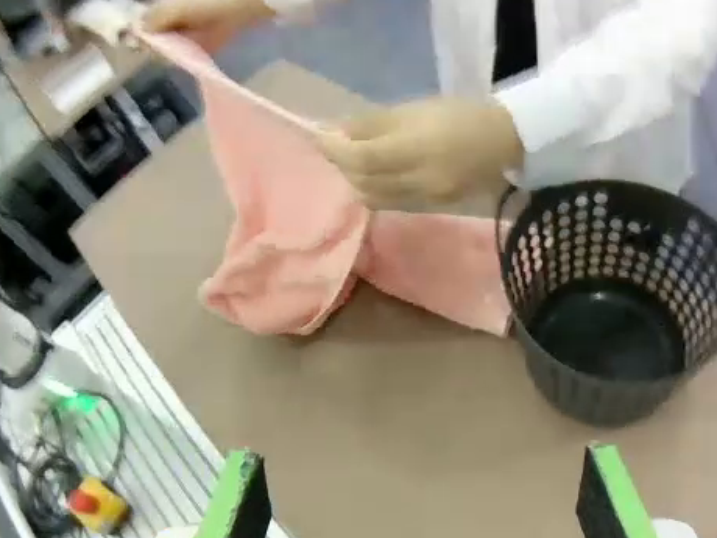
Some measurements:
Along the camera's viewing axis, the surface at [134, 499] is 86.5 centimeters out.
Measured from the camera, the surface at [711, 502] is 52.8 centimeters away.
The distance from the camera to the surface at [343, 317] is 79.7 centimeters.
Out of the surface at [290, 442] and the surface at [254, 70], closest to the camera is the surface at [290, 442].
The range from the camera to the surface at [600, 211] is 60.0 centimeters.
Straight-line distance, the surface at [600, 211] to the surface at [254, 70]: 264.0 centimeters.
